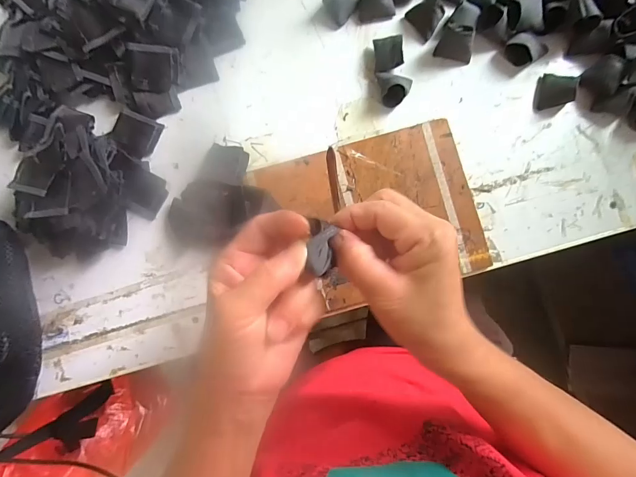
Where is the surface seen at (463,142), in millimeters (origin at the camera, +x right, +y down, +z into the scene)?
(171, -112, 413)

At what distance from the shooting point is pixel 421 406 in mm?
287

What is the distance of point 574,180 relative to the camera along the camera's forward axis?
0.40 metres

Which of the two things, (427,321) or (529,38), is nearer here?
(427,321)

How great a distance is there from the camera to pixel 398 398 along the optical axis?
305 mm

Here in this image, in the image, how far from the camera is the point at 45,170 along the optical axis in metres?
0.38

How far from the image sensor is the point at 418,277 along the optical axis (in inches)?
7.61

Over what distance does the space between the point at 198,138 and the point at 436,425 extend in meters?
0.39

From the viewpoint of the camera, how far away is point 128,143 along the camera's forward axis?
1.411 ft

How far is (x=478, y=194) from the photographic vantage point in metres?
0.41

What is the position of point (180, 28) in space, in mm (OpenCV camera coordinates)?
(-162, -247, 414)

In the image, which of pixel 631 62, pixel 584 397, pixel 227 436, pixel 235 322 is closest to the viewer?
pixel 235 322

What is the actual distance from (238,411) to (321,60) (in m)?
0.39

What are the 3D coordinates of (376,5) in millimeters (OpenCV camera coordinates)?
(70, -279, 423)

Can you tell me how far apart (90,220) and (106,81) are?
0.558 feet

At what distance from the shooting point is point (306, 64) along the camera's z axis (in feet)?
1.42

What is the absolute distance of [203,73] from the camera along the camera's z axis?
1.416ft

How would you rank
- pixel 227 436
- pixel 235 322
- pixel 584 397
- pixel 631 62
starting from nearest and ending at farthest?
1. pixel 235 322
2. pixel 227 436
3. pixel 631 62
4. pixel 584 397

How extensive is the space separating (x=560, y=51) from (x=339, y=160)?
29.2 centimetres

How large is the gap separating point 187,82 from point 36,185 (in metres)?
0.20

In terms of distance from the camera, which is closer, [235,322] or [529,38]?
[235,322]

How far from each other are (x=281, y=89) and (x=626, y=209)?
1.383ft

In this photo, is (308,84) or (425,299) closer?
(425,299)
